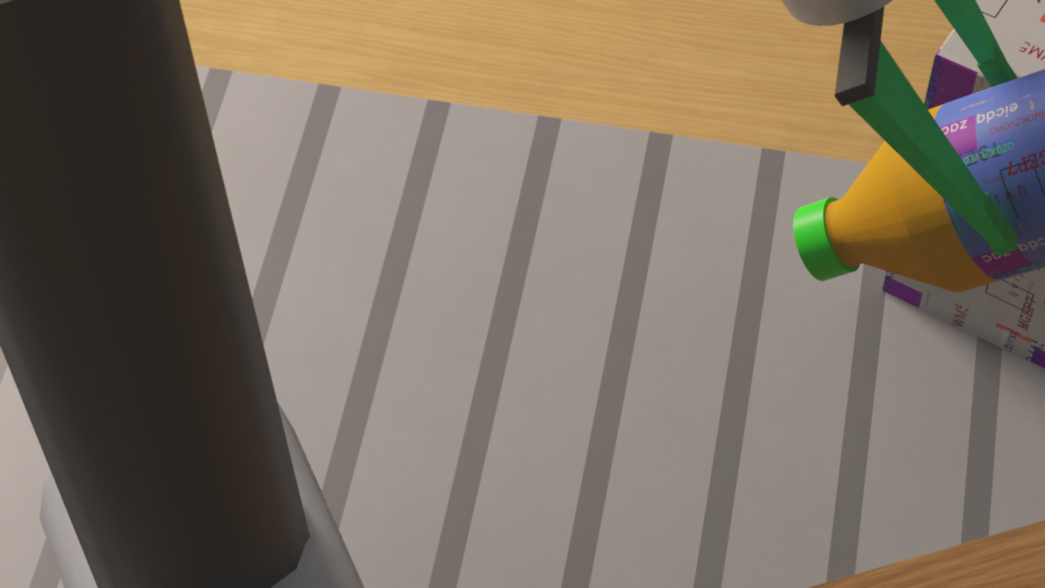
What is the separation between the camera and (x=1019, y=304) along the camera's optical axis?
42.43 inches

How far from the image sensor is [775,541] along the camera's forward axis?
1042 mm

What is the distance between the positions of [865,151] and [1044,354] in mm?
915

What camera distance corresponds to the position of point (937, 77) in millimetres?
1004

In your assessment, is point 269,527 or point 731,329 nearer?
point 269,527

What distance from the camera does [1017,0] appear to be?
1015 mm

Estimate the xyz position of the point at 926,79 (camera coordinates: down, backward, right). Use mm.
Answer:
(-183, -2044, 345)

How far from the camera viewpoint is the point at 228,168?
1165 millimetres

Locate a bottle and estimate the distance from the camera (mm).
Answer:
(921, 220), 866 mm

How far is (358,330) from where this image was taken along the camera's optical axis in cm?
110.7

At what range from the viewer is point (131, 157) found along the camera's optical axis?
0.62 meters

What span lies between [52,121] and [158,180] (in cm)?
4.6

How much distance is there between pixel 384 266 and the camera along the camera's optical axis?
44.49 inches

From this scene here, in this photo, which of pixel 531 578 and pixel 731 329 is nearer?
pixel 531 578

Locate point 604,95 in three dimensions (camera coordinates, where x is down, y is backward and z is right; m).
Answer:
(-0.168, -2.027, 0.069)

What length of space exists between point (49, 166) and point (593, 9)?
1501 millimetres

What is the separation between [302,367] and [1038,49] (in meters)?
0.36

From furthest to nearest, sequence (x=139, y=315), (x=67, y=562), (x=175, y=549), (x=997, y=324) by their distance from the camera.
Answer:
1. (x=997, y=324)
2. (x=67, y=562)
3. (x=175, y=549)
4. (x=139, y=315)
